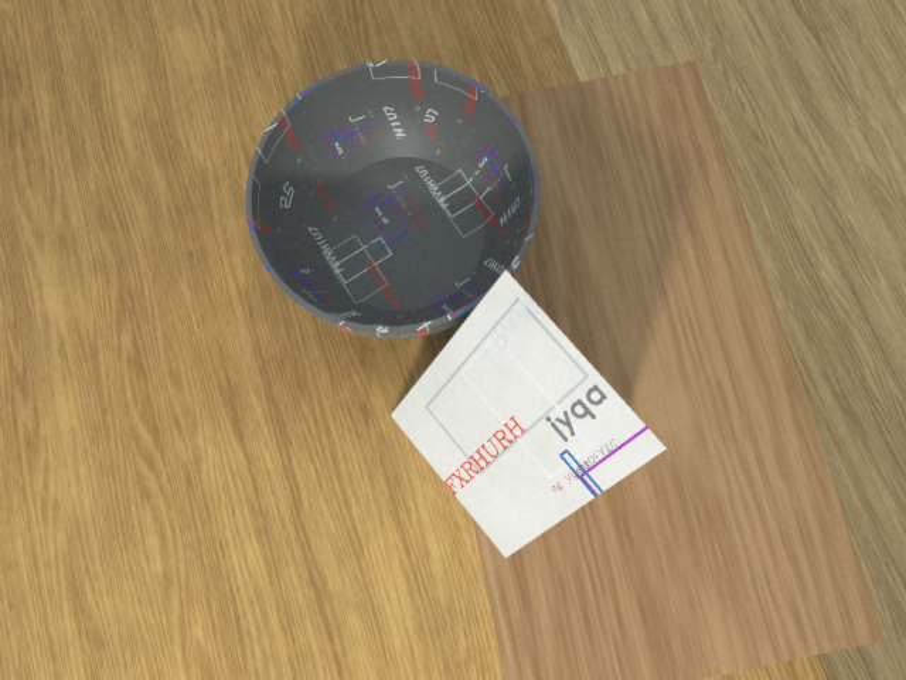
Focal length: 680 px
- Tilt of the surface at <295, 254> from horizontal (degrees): 56
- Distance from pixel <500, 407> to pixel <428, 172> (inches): 8.0
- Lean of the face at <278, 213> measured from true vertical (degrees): 23
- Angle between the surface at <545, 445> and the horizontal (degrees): 53
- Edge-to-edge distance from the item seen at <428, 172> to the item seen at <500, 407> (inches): 0.2
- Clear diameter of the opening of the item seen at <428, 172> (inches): 7.1
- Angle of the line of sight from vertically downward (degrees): 14
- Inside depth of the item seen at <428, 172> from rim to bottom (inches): 2.7
